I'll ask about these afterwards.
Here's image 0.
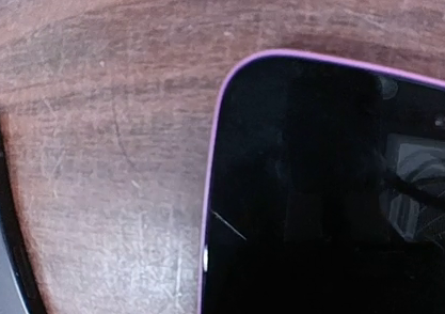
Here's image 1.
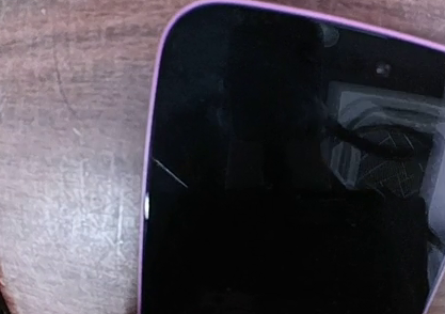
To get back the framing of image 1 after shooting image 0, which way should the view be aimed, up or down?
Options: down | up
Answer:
down
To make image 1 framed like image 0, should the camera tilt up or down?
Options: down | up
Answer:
up
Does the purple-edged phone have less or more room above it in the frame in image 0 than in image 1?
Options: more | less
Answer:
more
